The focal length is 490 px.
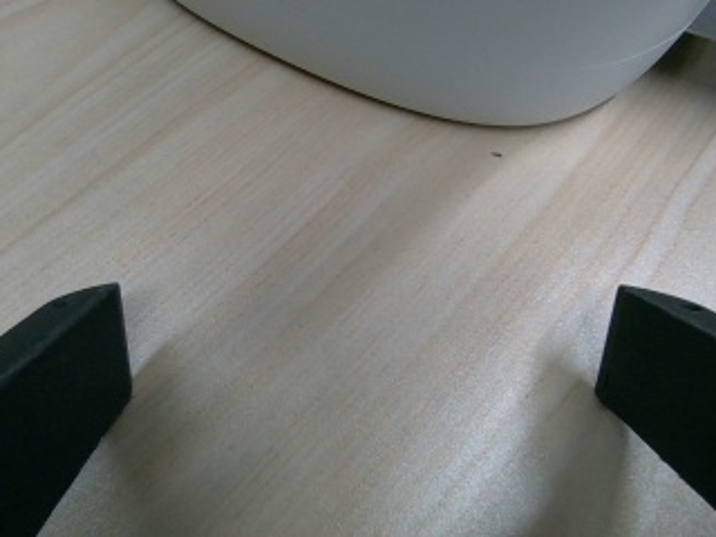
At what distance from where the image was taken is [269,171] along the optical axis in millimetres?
122

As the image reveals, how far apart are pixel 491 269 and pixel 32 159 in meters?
0.118

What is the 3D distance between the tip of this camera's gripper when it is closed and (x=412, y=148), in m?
0.043

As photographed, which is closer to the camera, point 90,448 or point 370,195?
point 90,448

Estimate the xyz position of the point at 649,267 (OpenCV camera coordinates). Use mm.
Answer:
(67, 0, 116)

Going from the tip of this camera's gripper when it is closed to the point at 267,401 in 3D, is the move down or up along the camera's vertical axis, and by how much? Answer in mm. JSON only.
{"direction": "down", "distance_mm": 19}

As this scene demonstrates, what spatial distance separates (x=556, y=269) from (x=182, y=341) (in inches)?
3.34

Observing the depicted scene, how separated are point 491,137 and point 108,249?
100 millimetres

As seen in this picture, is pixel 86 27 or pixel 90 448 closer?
pixel 90 448

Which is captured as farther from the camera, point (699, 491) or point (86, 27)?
point (86, 27)

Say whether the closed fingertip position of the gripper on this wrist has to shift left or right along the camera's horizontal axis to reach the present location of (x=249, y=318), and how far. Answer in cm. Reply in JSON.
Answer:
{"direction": "left", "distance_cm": 2.4}

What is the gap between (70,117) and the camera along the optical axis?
0.126 m

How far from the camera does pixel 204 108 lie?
13.0 cm

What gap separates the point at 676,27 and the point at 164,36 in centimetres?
13.4

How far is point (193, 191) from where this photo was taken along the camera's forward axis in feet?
0.386

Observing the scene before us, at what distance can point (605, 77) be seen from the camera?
12.0 cm

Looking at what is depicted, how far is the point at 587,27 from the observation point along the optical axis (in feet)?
0.341

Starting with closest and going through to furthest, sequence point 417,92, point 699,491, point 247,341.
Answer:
point 699,491 < point 247,341 < point 417,92

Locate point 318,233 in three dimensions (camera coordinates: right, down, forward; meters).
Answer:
(-0.009, -0.008, 0.115)

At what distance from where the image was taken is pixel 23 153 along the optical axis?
119 millimetres

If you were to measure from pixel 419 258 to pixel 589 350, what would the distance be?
0.041 meters

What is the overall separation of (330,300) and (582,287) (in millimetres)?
57

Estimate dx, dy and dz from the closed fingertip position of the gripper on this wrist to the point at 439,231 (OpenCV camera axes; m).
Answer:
(0.019, -0.016, 0.003)

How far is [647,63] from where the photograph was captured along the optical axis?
0.126 m

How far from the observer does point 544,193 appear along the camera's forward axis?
0.124 m

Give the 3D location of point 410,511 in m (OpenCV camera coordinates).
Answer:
(0.009, 0.044, 0.089)

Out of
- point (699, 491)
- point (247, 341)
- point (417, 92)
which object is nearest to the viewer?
point (699, 491)
